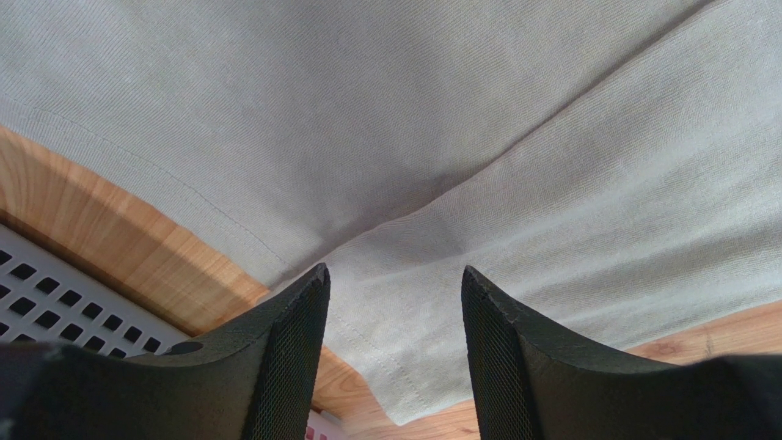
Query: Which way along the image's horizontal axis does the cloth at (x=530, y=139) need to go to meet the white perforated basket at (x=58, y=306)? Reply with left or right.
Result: left
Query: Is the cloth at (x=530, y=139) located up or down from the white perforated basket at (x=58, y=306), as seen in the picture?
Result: up
